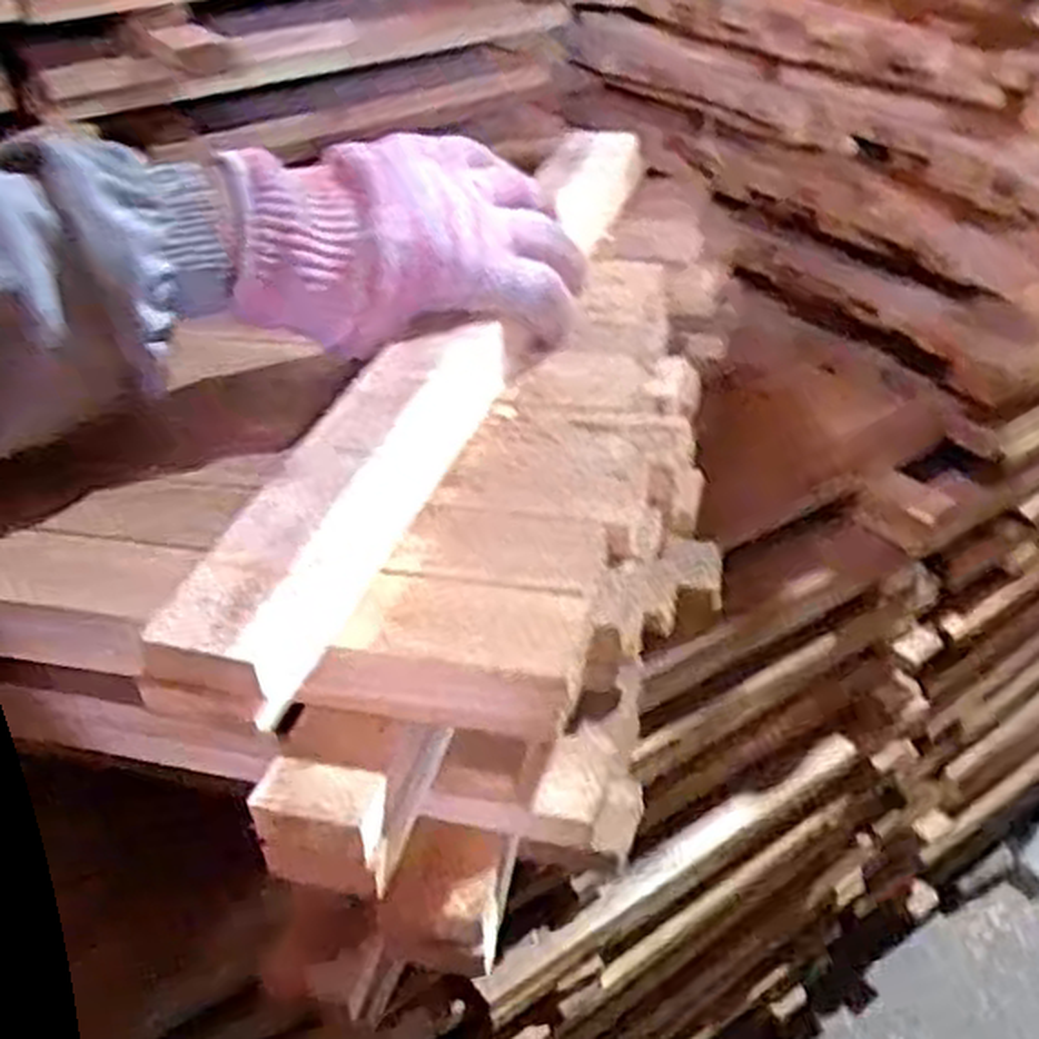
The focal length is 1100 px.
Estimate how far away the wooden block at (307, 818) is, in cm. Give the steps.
Edges: (317, 763), (317, 889)
Real size: about 4.2 cm
Size in the image = 889 - 763 = 126 px
Distance = focal length * real size / size in the image = 1100 * 4.2 / 126 = 36.7 cm
